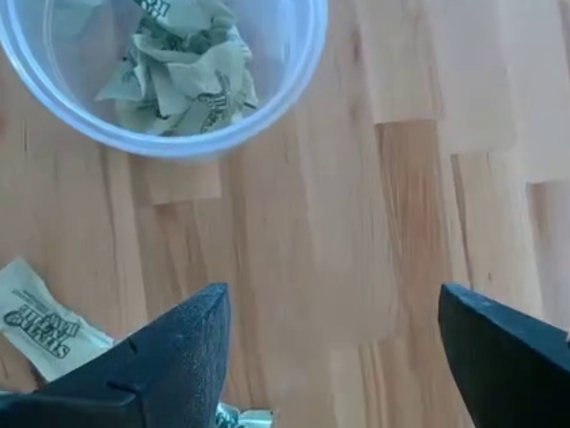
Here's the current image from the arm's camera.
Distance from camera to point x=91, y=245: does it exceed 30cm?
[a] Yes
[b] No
b
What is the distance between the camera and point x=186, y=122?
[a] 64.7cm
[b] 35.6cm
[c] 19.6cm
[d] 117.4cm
c
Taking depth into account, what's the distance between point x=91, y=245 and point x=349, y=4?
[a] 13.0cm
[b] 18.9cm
b
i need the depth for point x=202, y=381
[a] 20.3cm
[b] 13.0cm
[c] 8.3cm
c
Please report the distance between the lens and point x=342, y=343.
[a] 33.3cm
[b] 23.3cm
b
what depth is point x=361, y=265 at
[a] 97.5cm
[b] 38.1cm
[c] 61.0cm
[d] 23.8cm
d
